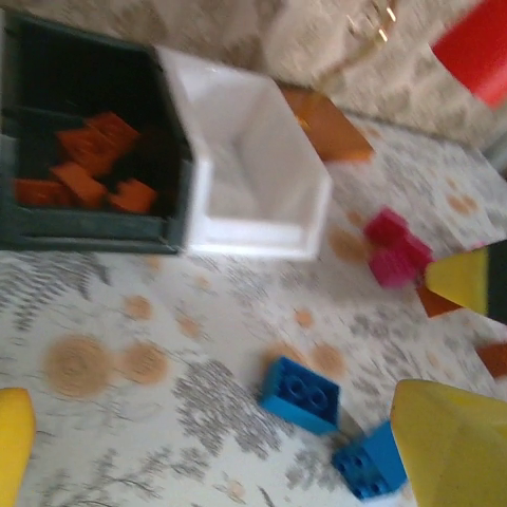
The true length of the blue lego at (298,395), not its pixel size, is 2.0 inches.
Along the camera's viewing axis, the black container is 13.3 inches out.
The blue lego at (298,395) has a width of 1.4 inches.
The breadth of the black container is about 4.6 inches.
